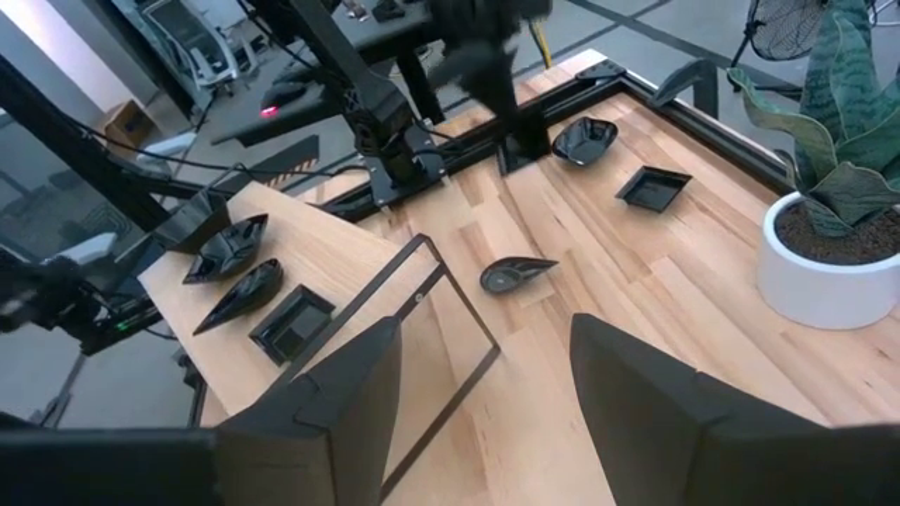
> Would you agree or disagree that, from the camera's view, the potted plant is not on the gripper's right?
disagree
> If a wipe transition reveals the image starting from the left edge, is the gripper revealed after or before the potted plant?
before
